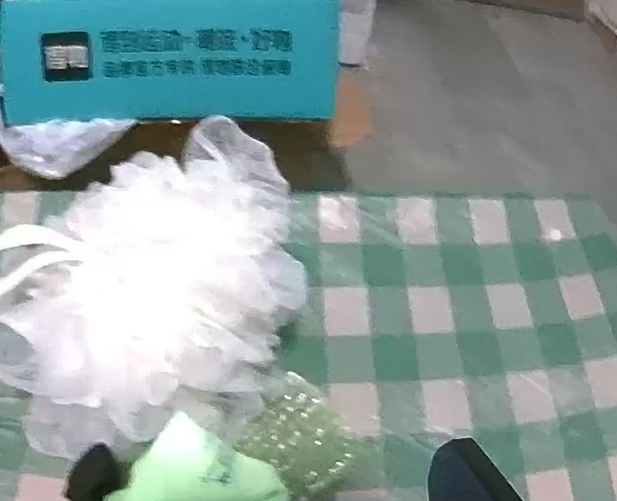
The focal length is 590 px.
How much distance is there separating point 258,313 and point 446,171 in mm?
849

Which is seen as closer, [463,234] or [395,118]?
[463,234]

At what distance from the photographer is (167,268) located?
264mm

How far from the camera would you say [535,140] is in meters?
1.170

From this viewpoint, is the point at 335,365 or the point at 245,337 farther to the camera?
the point at 335,365

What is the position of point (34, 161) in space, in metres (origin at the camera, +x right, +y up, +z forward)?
(-0.278, 0.095, 0.553)

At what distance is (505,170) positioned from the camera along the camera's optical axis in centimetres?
108.8

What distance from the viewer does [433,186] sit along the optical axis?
103.1 cm

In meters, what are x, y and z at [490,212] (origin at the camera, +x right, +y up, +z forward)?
(0.142, 0.029, 0.438)

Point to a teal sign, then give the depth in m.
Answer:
[168, 58], 0.540 m

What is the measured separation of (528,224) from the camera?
1.437ft

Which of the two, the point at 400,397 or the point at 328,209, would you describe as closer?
the point at 400,397

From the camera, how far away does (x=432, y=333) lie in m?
0.384

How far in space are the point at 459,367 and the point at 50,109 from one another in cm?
45.3

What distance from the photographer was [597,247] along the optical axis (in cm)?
42.4

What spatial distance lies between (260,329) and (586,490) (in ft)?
0.741

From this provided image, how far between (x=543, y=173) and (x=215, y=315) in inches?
39.10

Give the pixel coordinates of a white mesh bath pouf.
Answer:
(144, 282)

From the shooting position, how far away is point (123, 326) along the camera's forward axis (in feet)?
0.835
